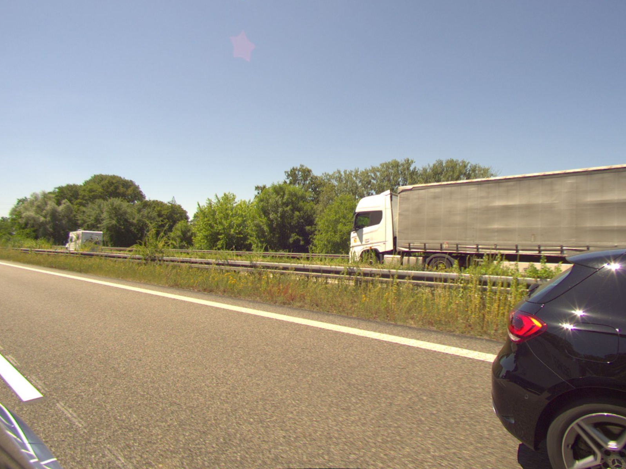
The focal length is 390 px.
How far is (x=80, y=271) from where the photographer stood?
18652 millimetres

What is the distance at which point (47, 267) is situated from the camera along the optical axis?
2199 centimetres

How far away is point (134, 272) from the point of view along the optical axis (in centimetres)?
1513

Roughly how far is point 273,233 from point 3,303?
39140mm

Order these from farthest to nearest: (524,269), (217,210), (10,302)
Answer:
(217,210), (524,269), (10,302)

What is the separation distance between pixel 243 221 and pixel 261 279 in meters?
43.5

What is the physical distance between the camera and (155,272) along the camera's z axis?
15713 millimetres

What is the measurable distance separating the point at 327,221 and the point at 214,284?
99.9 ft

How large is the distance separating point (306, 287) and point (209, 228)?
1946 inches

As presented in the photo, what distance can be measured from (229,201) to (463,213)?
45666 mm

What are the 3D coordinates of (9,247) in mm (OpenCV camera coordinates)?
(-26778, 1117, 35441)

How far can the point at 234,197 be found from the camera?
57848 mm

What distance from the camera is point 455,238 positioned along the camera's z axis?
51.4 ft

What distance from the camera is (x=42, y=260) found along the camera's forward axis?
957 inches

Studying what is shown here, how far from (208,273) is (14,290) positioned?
18.4 feet

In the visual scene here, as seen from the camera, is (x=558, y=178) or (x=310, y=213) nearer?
(x=558, y=178)

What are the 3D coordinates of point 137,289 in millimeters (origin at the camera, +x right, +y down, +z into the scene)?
(-5170, 1587, 11735)

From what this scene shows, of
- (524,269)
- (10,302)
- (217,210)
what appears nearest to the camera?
(10,302)

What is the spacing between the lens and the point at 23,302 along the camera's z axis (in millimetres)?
9617

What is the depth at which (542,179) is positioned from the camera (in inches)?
539

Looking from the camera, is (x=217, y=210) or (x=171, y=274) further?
(x=217, y=210)

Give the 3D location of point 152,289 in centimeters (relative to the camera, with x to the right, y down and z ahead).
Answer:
(-472, 158, 1163)

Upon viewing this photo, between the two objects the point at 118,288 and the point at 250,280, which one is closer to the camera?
the point at 250,280
